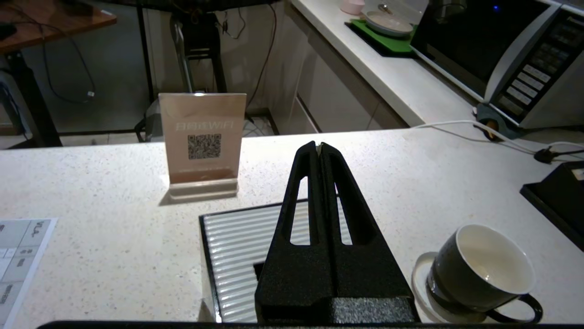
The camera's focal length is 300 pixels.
Depth reading at the surface at x=75, y=183? In centimetres, please. Roughly is fine.
41 centimetres
Guess how far the surface at x=544, y=158 is from the lens. In centimetres, please. Roughly is fine.
70 centimetres
Any idea how far the surface at x=457, y=128 is from the surface at x=81, y=78? In centimetres, please. Roughly is fine.
178 centimetres
Who's farther from the camera here, the surface at x=218, y=163 or the surface at x=185, y=310?
the surface at x=218, y=163
Check the photo: how much farther is the surface at x=81, y=78 than the surface at x=542, y=260? In centimetres, please. Roughly is fine.
108 centimetres
Tell me the distance between the camera and the surface at x=457, y=128. In centimetres, please. Roughly is fine.
74 centimetres
